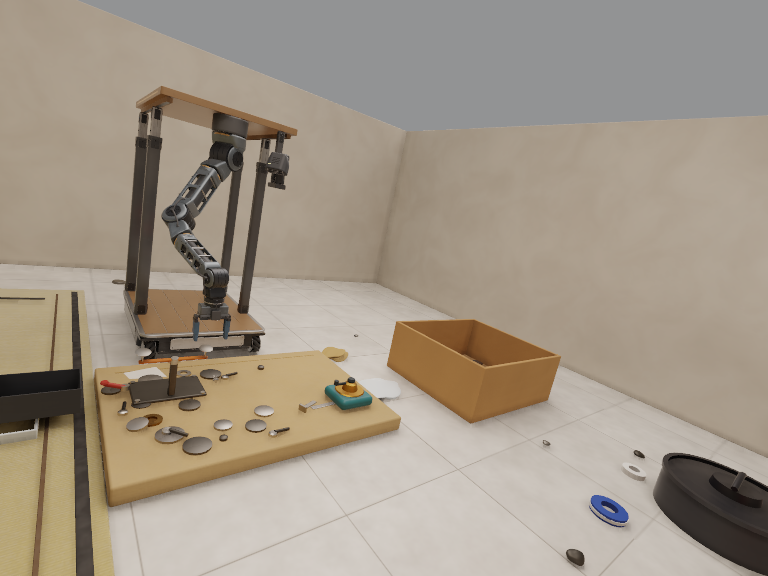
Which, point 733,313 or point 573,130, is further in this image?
point 573,130

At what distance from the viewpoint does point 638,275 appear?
2.588 metres

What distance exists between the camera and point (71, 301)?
87.40 inches

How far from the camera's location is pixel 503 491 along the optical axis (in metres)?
1.372

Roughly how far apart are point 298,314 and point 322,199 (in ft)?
5.145

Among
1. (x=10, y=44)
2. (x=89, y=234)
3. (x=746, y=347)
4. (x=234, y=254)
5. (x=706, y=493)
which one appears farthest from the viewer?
(x=234, y=254)

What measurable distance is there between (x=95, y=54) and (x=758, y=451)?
477.0 centimetres

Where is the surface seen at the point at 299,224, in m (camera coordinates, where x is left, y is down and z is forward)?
(0.856, -0.643, 3.925)

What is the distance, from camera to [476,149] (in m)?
3.650

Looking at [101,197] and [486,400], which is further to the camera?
[101,197]

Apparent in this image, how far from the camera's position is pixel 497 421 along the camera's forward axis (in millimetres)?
1878

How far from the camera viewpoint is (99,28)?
2635mm

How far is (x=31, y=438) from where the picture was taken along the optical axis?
1144 mm

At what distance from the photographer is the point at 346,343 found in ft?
8.219

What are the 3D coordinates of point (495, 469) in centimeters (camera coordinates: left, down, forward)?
(-42.9, 69.9, 149.1)

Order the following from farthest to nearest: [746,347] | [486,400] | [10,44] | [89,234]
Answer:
1. [89,234]
2. [10,44]
3. [746,347]
4. [486,400]

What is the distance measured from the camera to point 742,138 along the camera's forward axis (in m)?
2.210

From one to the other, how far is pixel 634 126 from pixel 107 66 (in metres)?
3.670

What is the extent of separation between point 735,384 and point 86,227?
4.384 m

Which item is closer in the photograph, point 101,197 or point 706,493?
point 706,493

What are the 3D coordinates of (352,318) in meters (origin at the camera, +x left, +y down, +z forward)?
(0.251, 0.243, 3.084)

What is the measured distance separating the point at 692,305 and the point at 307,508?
2497 millimetres

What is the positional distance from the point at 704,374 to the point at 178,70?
163.82 inches
